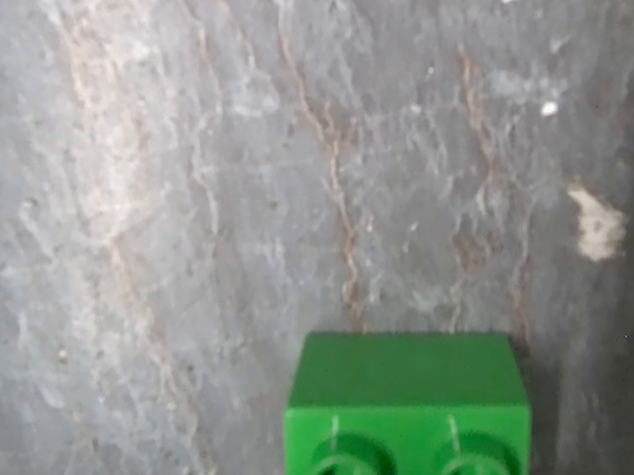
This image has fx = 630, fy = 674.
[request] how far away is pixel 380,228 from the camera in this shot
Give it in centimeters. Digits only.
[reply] 9.5
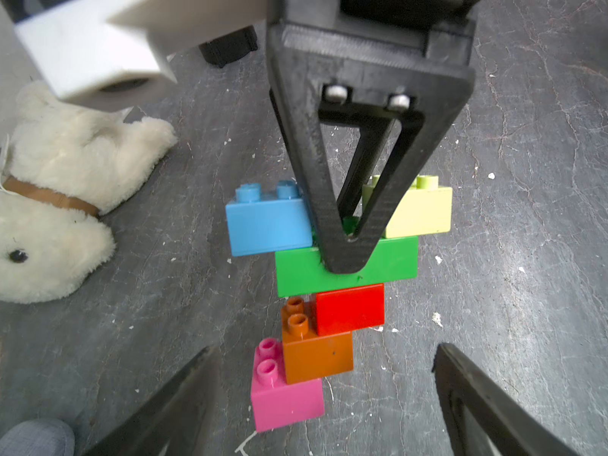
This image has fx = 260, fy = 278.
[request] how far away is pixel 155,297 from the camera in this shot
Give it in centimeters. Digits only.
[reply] 29.2
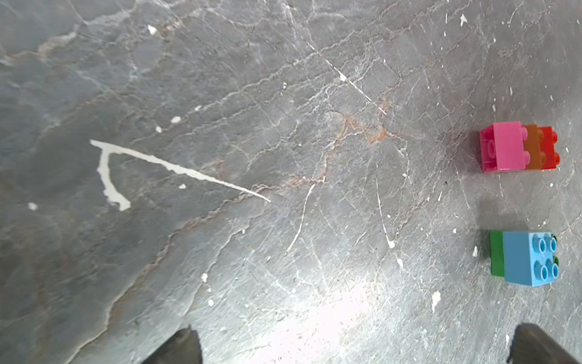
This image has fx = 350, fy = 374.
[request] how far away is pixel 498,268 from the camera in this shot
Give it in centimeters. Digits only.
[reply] 23.4
